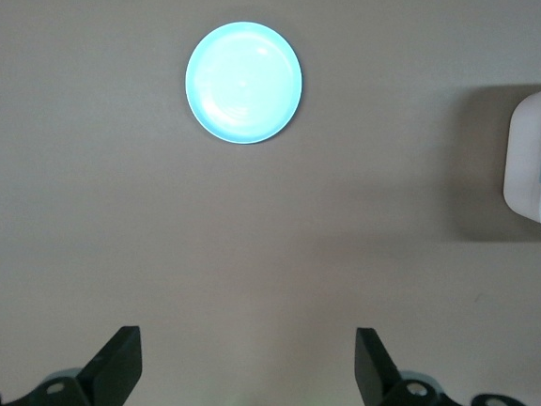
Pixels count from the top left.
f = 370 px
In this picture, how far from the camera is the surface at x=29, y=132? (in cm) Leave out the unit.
62.3
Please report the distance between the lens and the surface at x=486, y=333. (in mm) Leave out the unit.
650
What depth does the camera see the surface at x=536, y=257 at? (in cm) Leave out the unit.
62.3
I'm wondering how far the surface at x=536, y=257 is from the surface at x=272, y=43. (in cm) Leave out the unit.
57.4
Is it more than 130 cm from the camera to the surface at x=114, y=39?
no
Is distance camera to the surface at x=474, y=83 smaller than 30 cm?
no
